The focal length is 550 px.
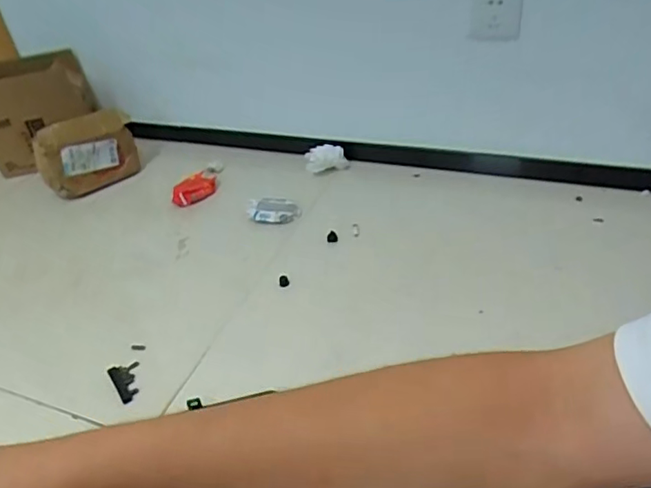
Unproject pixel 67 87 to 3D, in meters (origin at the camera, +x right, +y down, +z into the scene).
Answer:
(-0.581, -0.353, 1.245)

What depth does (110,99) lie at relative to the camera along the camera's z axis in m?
1.447

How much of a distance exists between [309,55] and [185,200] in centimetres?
53.1

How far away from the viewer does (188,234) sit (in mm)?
1090

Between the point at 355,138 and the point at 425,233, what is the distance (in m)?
0.274

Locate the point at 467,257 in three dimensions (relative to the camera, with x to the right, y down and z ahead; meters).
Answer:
(0.288, 0.027, 1.119)

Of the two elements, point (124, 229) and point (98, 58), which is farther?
point (98, 58)

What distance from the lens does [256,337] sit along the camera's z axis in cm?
93.1

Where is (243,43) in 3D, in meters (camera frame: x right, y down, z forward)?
(-0.126, -0.308, 0.850)

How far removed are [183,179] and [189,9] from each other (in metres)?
0.394

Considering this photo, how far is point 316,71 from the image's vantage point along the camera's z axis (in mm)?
801

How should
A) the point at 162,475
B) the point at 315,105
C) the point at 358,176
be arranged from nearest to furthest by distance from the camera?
1. the point at 162,475
2. the point at 315,105
3. the point at 358,176

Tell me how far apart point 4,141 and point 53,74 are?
203mm

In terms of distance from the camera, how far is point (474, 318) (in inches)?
36.28

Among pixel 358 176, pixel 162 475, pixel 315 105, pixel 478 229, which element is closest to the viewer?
pixel 162 475

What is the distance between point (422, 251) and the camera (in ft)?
3.695

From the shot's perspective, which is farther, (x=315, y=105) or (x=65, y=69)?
(x=65, y=69)

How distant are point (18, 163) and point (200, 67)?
0.552 metres

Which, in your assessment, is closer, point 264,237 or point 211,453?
point 211,453

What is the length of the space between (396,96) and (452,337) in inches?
16.34

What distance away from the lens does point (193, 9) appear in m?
0.877

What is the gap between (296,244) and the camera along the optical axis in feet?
3.501

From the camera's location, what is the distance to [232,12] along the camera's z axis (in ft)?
2.510
